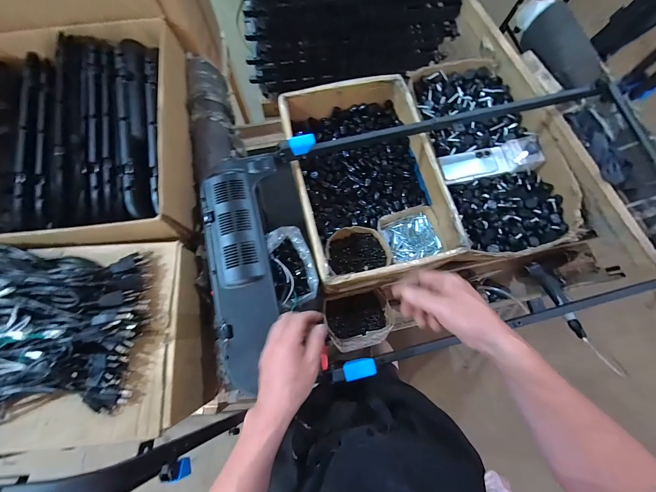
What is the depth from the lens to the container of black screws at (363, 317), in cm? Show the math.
Edge pixels: (328, 329), (393, 316)
Real size across the view ≈ 17.2 cm
Apparent size = √((393 − 328)² + (329 − 316)²) = 66 px
Focal length ≈ 280 px
Distance from the camera = focal length × real size ÷ apparent size = 280 × 17.2 ÷ 66 = 73.0 cm
